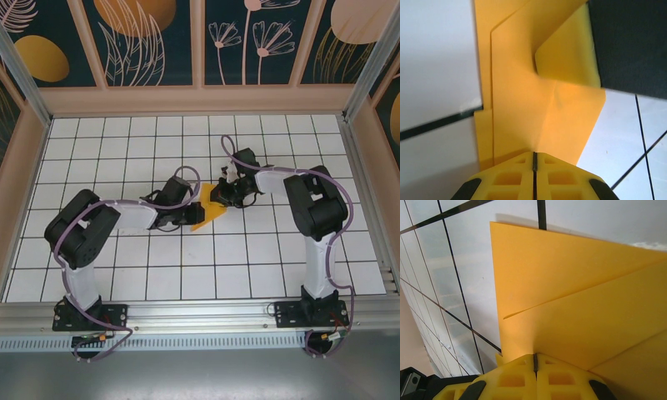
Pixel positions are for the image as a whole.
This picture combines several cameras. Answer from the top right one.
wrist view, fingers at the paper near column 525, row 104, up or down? The gripper should go up.
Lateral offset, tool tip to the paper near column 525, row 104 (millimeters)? Around 6mm left.
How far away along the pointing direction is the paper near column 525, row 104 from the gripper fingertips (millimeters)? The paper near column 525, row 104: 15mm.
